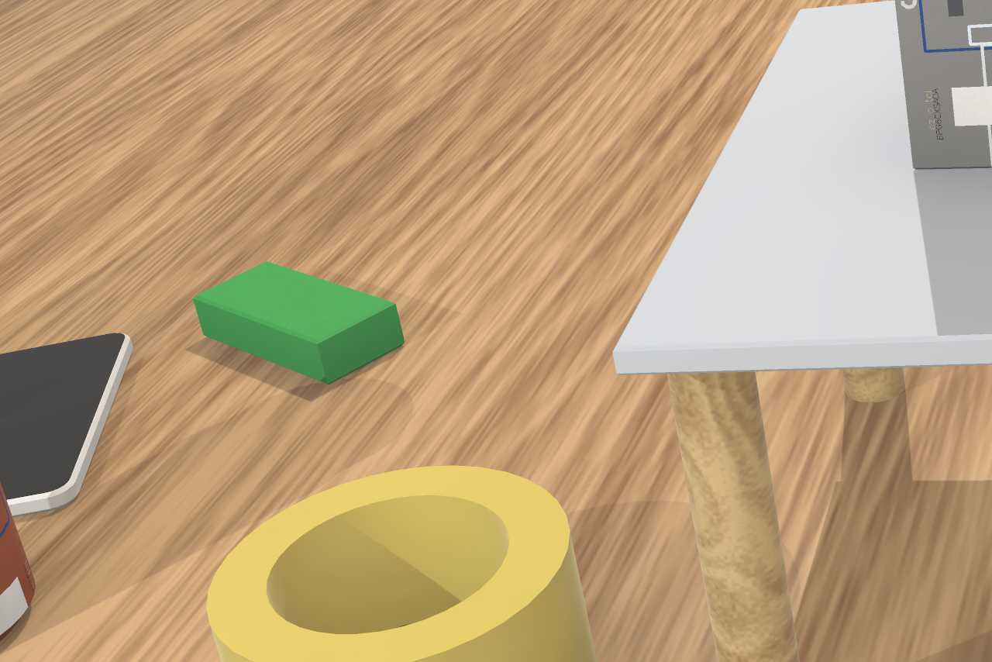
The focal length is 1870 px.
What's nearer the camera in this picture, the block located at <300, 321> or pixel <472, 70>? Answer in JSON.
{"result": "block located at <300, 321>"}
How do pixel <65, 38> and pixel <384, 565> compare, which is closer to the camera? Answer in JSON.
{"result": "pixel <384, 565>"}
Between the block located at <300, 321> and pixel <336, 270>, what's the distance in centimeters? Answer in JSON.
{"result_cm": 10.8}
Depth estimate for pixel <247, 577>, please. [centimeters] Answer in JSON.
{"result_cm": 57.8}
At what distance from the camera does pixel <938, 283> appear in centimeters? Answer in JSON.
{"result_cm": 45.2}
What depth would a depth sensor at the camera report for pixel <482, 531> in centimeters? Answer in JSON.
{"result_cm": 59.7}
How far is pixel <336, 270> from me, looking through this camera in centimeters? Answer in JSON.
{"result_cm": 92.4}
Please determine how far apart pixel <384, 565> and pixel <65, 38> are. [centimeters] Answer in JSON.
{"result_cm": 97.0}
